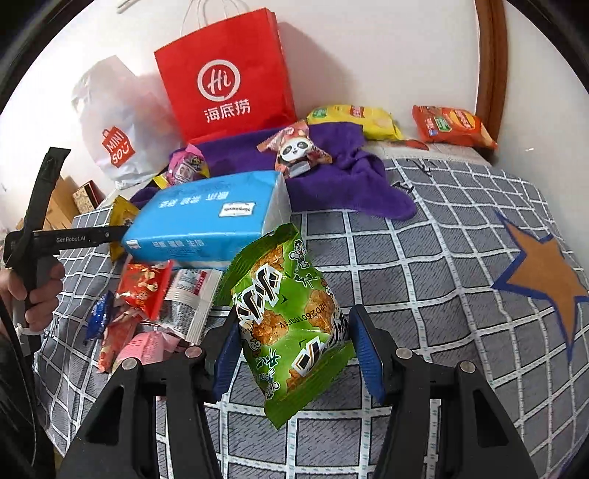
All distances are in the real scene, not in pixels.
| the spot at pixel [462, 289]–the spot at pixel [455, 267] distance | 2 centimetres |
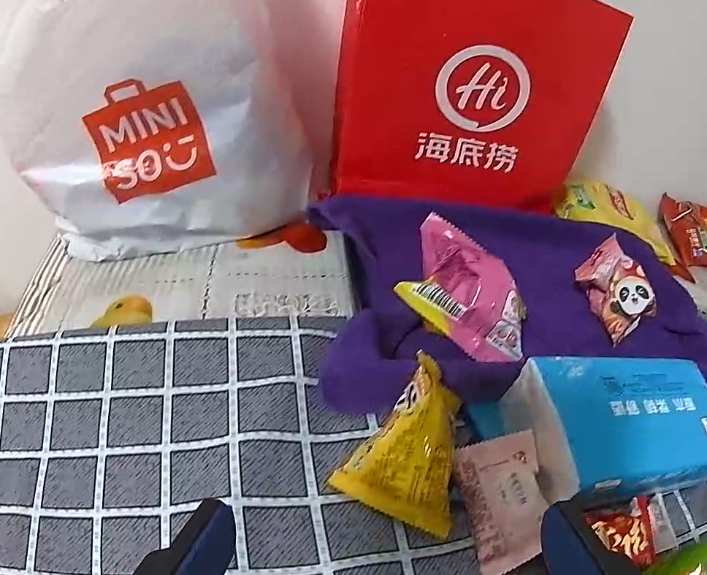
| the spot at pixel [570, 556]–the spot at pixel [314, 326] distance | 25 centimetres |
